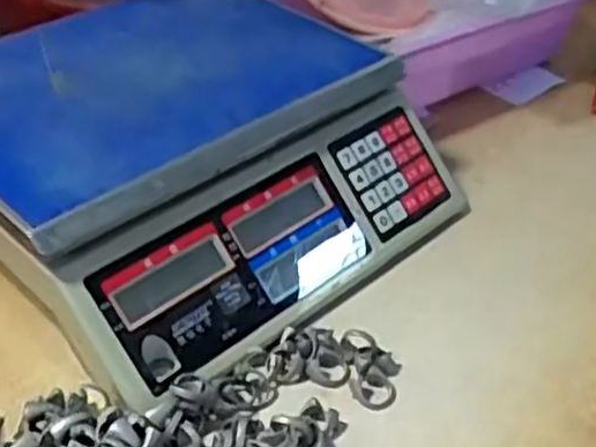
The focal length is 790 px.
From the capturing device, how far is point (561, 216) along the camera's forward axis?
22.83 inches

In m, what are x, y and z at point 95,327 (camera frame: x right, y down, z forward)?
(-0.109, 0.056, 0.440)

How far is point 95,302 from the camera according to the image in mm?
438

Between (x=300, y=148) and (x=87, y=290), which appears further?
(x=300, y=148)

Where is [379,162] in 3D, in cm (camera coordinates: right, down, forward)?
(5.7, -4.3, 55.0)

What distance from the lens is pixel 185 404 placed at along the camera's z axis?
42.7cm

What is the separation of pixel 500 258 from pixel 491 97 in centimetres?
26.5

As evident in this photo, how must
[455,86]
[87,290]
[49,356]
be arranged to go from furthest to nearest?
[455,86]
[49,356]
[87,290]

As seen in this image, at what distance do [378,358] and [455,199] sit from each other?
163mm

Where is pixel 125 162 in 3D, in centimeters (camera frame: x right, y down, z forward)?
(-9.8, -3.5, 46.7)

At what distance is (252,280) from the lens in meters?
0.48

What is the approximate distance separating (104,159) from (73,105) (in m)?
0.07

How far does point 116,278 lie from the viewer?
44.7cm

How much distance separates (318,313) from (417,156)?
0.15 metres

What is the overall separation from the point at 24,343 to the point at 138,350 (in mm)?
95

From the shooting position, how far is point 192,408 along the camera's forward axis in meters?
0.43

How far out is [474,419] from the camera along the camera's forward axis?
437mm

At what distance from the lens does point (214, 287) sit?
0.47 metres

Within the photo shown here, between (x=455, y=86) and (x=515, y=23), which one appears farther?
(x=455, y=86)

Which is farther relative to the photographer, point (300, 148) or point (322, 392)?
point (300, 148)

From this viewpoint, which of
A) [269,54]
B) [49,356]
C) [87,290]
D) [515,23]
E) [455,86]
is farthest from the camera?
[455,86]

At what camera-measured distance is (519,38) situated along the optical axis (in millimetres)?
689

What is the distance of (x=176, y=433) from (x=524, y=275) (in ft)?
0.83
